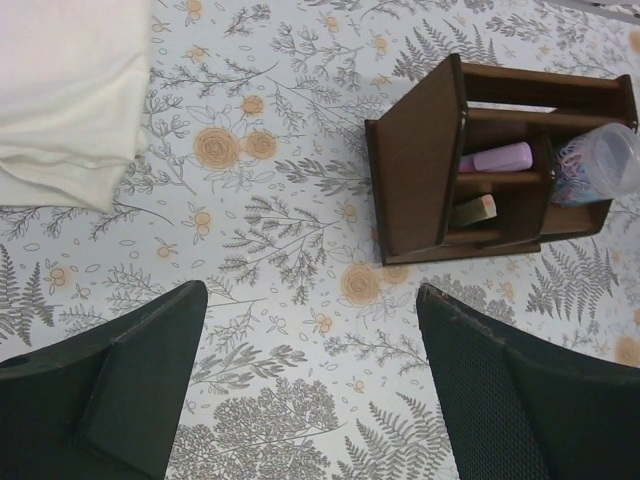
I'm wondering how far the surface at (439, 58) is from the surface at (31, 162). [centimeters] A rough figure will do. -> 42 cm
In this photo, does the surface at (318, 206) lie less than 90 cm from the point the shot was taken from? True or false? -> true
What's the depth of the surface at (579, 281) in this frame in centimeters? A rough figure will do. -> 47 cm
